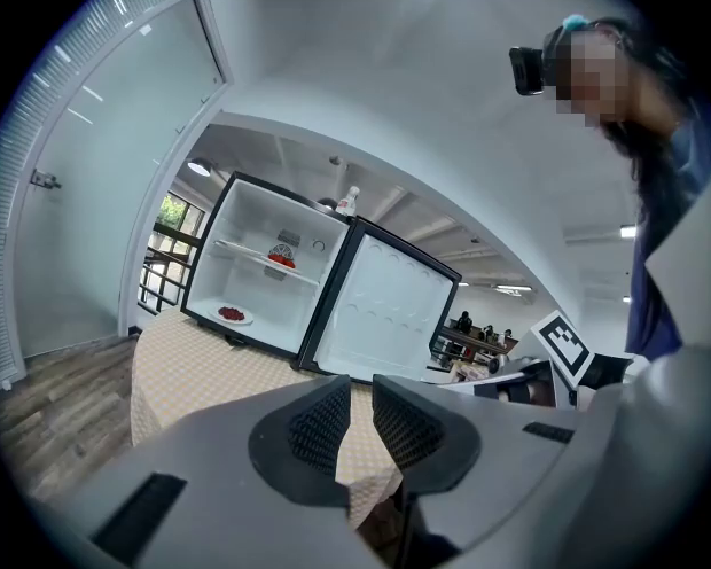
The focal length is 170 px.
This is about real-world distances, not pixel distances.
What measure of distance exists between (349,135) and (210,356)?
1.750 metres

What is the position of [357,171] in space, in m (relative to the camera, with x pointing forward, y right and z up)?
(3.120, 0.027, 2.264)

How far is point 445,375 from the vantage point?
1509 millimetres

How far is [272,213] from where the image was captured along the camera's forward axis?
1.939 ft

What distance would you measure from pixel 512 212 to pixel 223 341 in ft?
9.368

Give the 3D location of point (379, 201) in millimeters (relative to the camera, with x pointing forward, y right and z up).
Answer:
(3773, 538, 1931)

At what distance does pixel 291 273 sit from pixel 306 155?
3.563m

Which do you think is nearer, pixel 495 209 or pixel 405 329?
pixel 405 329

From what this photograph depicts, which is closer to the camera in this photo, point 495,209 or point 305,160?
point 495,209

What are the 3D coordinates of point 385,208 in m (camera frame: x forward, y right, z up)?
(3.803, 0.700, 1.776)

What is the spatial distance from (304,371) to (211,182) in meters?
5.124

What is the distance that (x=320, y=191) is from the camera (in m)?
3.762

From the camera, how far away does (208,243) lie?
412 mm

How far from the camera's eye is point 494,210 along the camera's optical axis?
157.3 cm

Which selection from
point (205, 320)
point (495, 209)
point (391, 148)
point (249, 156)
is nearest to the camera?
point (205, 320)

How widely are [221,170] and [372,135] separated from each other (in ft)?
13.289

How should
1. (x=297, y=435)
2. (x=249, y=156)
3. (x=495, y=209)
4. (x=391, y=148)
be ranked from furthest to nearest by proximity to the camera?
(x=249, y=156) → (x=495, y=209) → (x=391, y=148) → (x=297, y=435)

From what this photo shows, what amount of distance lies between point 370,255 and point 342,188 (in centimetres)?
379.0

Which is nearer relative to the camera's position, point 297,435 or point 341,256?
point 297,435

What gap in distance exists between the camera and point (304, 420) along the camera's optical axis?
62 mm

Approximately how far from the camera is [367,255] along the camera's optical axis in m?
0.473

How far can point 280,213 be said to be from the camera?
0.572 metres

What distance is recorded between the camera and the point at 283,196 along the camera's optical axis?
452 mm
